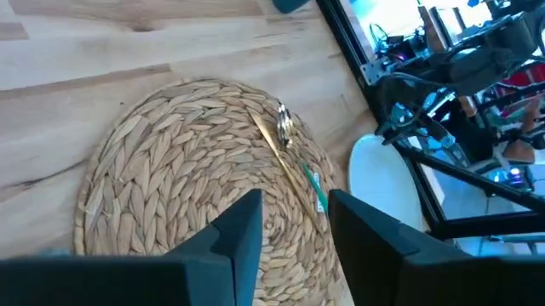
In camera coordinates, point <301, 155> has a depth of 42.9 cm.
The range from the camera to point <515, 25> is 41.5 cm.
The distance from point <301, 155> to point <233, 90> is 14.0 cm.
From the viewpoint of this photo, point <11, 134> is 22.8 cm away.
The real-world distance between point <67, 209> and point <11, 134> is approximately 7.6 cm.
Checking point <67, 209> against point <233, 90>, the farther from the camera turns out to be point <233, 90>.
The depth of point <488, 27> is 43.3 cm.
